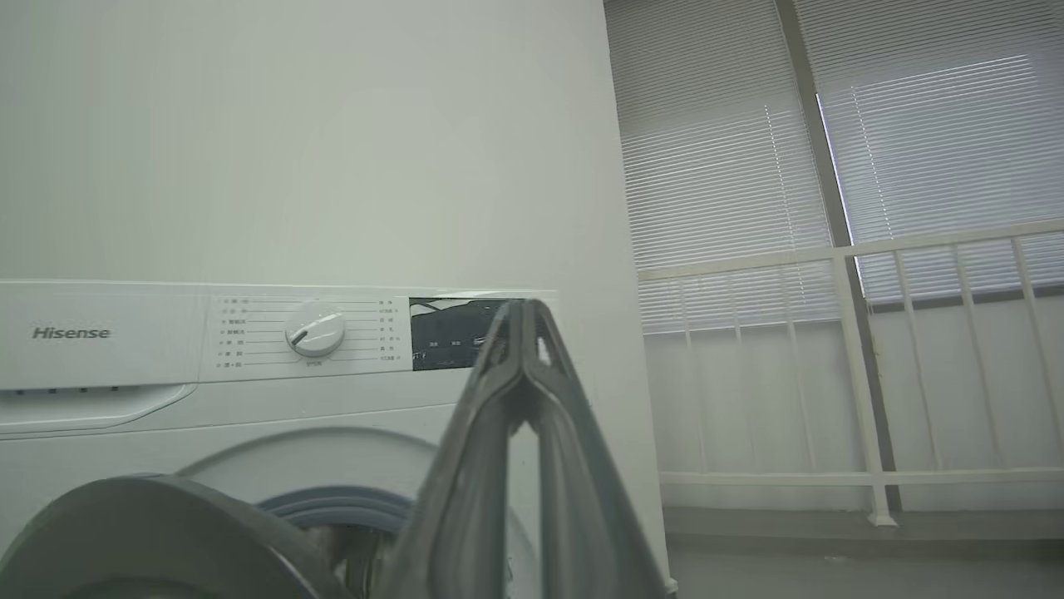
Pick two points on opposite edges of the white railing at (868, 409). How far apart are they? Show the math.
Physical size ≈ 98.5 cm
Edges: (849, 247), (882, 525)
Size in the image = √((882 − 849)² + (525 − 247)²) = 280 px
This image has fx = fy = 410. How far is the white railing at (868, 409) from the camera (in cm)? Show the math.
Distance = focal length × physical size / size in the image = 410 × 98.5 / 280 = 144.2 cm
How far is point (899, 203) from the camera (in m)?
1.319
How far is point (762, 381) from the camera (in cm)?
153.6
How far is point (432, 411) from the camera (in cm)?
44.6
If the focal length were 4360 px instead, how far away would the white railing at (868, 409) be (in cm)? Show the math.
Distance = focal length × physical size / size in the image = 4360 × 98.5 / 280 = 1533.8 cm
